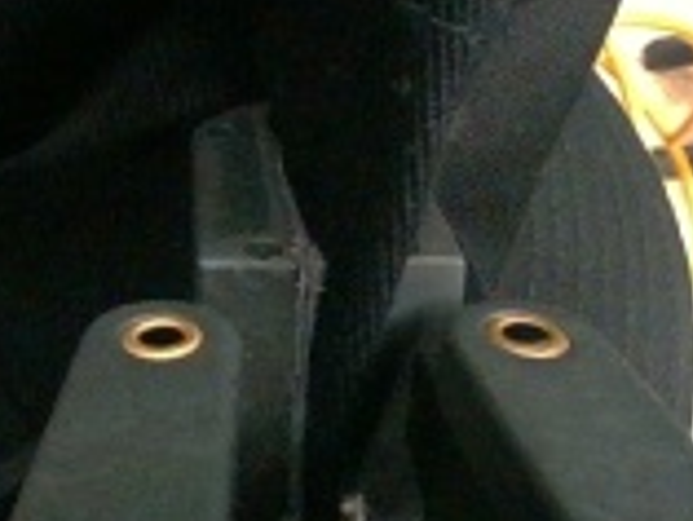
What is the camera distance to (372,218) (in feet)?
0.272

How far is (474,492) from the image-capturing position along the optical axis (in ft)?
0.246

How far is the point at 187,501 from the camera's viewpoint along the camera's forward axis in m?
0.060

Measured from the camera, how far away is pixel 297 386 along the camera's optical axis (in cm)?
8.8

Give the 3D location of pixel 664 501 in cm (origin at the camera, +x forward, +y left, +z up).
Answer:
(6.4, -1.9, -1.5)

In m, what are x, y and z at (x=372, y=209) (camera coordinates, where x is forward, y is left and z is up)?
(0.083, -0.002, 0.004)

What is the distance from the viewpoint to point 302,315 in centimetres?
8.6

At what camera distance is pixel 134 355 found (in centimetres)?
7.3

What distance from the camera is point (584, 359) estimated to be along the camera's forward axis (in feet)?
0.257

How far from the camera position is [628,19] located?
0.649 meters

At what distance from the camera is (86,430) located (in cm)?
6.5
